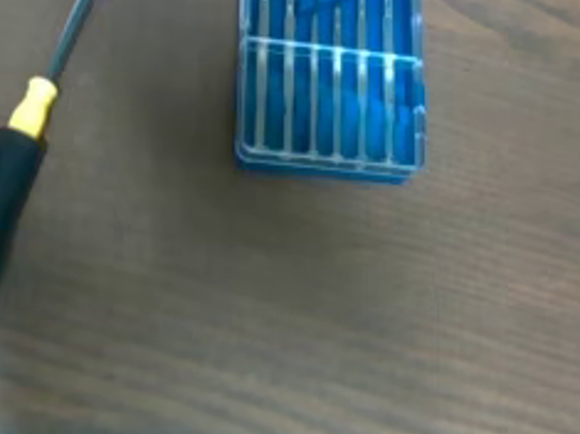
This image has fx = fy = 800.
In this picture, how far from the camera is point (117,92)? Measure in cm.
29.8cm
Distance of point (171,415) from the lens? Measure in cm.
26.8cm
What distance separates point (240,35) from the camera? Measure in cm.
30.7cm
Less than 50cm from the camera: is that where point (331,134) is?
yes
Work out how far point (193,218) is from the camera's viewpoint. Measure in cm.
29.1cm
